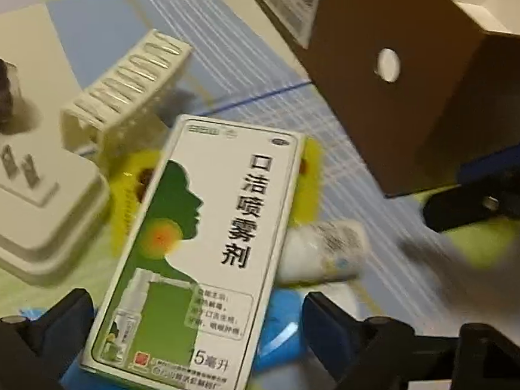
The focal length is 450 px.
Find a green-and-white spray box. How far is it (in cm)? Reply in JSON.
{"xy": [201, 253], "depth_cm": 15.3}
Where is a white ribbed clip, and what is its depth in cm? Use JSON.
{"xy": [130, 97], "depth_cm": 22.0}
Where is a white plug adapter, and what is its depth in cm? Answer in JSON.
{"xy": [34, 217], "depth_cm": 18.8}
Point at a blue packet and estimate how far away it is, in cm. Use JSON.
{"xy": [279, 331], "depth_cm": 16.4}
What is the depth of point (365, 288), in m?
0.212
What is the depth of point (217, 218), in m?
0.159
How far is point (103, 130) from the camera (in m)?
0.201
